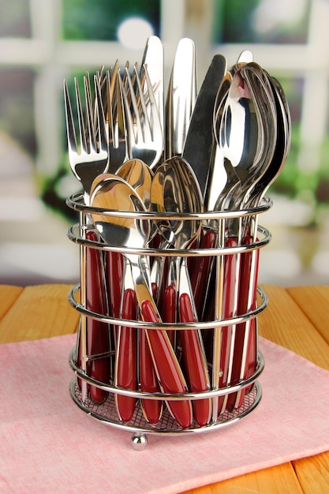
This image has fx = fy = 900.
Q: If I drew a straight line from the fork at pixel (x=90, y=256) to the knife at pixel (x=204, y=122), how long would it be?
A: Around 10.9 centimeters
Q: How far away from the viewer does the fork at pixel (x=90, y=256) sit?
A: Around 53.6 centimeters
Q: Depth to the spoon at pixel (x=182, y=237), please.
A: Around 51.4 centimeters
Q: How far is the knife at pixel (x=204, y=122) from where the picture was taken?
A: Around 55.7 centimeters
